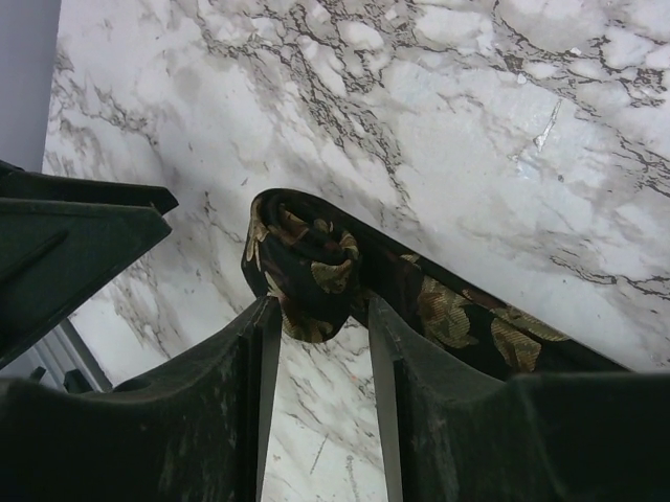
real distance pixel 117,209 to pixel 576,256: 17 centimetres
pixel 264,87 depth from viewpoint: 22 centimetres
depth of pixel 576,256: 14 centimetres
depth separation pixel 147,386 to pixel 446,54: 9 centimetres
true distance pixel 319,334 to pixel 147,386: 9 centimetres
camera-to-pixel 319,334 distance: 15 centimetres
